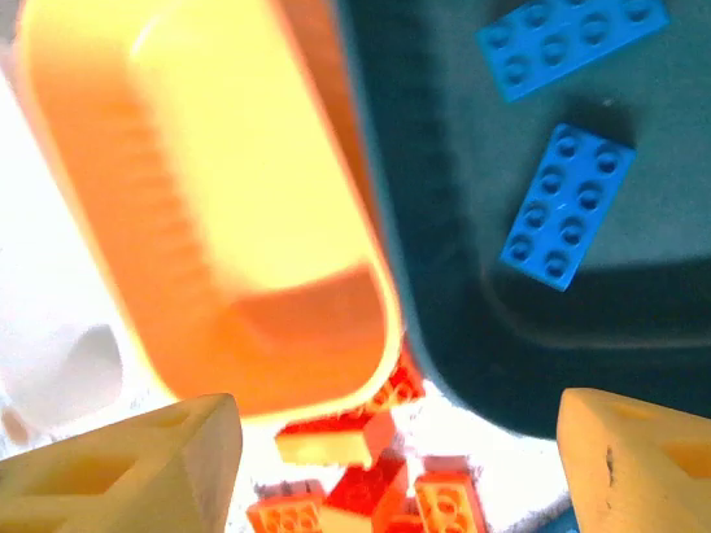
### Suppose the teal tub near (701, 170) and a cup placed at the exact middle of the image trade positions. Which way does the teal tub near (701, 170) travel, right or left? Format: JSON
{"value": "left"}

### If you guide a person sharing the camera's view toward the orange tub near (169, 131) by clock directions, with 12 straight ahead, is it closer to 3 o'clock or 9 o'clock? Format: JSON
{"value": "9 o'clock"}

